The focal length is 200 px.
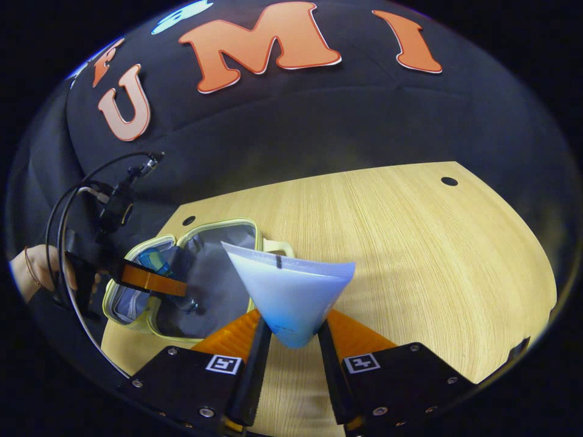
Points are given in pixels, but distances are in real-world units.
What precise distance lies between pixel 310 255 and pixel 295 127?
1.238ft

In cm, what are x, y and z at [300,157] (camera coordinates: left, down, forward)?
(-2.7, -20.8, 56.3)

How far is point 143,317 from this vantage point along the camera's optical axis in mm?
237

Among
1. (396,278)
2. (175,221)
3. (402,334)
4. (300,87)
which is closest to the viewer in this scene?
(402,334)

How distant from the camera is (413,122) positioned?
424mm

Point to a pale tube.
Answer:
(288,297)

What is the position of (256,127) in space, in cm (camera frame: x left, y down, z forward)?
(9.5, -28.4, 48.1)

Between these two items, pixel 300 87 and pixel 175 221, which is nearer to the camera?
pixel 300 87

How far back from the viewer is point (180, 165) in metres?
0.567

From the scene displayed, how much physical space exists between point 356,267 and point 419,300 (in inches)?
5.27

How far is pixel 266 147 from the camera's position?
1.753ft

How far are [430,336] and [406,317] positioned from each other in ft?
0.191

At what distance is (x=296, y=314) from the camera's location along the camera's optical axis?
0.089 m

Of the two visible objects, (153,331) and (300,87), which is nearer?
(153,331)

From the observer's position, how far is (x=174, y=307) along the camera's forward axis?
29.9 cm

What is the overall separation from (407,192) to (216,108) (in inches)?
22.45

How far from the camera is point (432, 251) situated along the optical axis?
0.976 feet

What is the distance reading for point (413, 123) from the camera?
427 millimetres
